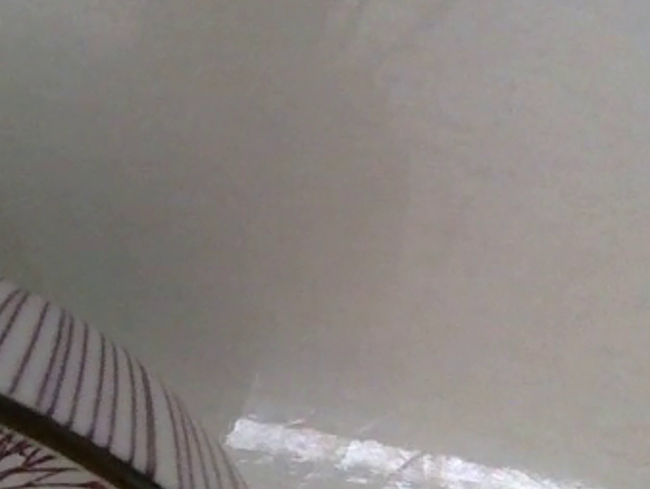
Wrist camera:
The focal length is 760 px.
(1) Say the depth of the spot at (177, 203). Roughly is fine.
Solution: ~10 centimetres.
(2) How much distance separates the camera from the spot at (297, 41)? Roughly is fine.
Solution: ~10 centimetres.
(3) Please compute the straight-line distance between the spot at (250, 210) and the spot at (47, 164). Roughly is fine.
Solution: ~3 centimetres.
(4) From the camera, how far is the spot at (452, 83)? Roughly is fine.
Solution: ~10 centimetres.
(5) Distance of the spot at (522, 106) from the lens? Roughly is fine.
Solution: ~10 centimetres.
